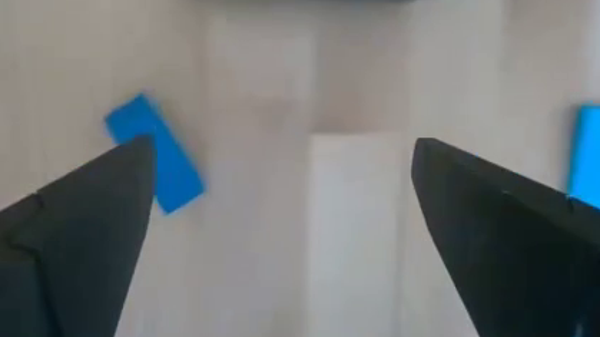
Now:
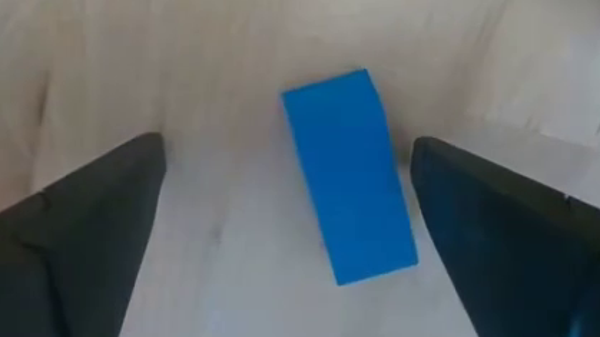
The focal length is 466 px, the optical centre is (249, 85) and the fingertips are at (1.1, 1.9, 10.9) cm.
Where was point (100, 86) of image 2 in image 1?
[5, 138]
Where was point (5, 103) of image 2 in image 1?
out of view
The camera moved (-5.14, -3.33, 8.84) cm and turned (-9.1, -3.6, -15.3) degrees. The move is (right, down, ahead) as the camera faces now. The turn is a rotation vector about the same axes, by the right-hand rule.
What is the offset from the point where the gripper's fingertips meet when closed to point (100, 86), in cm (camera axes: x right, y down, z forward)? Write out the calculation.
Same point in image 1: (5, 138)
Lens distortion: small
Without the rotation = (5, 138) rotated by (9.1, 3.6, 15.3) degrees = (44, 3)
Shift in y = 3 - 86 = -83 px
Pixels from centre = 3 - 85 = -82 px
Depth = (focal length * move down - pixels from centre * move ahead) / shift = (466 * (-3.33) - (-82) * 8.84) / (-83) = (-1551.78 - (-724.88)) / (-83) = -826.9 / (-83) = 10.0 cm
Right of the camera = (x - centre x) * depth / focal length = (100 - 249) * 10.0 / 466 = -3.2 cm
Down from the camera = (y - centre y) * depth / focal length = (86 - 85) * 10.0 / 466 = 0.0 cm
Offset = (right, down, depth) - fingertips = (-3.2, 0.0, 10.0) - (1.1, 1.9, 10.9) = (-4.3, -1.9, -0.9) cm
Between the fingers? no
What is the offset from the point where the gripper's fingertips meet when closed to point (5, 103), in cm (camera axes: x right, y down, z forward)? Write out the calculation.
Same point in image 1: out of view, so can't triangulate
Depth by eye ~ 9.8 cm
Right of the camera = (x - centre x) * depth / focal length = (5 - 249) * 9.8 / 466 = -5.1 cm
Down from the camera = (y - centre y) * depth / focal length = (103 - 85) * 9.8 / 466 = 0.4 cm
Offset = (right, down, depth) - fingertips = (-5.1, 0.4, 9.8) - (1.1, 1.9, 10.9) = (-6.2, -1.5, -1.1) cm
Between the fingers? no
